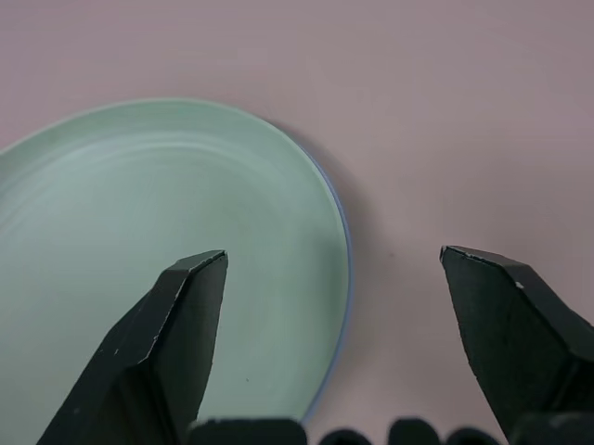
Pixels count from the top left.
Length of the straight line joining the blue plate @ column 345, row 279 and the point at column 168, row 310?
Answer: around 9 cm
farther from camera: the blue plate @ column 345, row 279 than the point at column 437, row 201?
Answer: no
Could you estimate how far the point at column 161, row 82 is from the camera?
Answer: around 22 cm
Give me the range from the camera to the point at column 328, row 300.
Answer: around 15 cm
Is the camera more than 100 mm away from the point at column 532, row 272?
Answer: no
